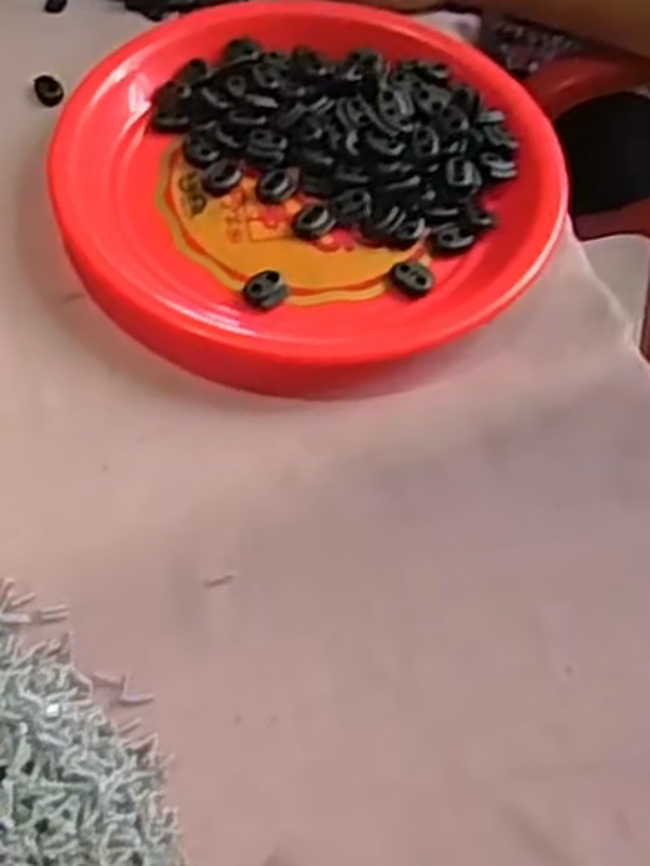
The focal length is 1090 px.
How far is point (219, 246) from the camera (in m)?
0.553
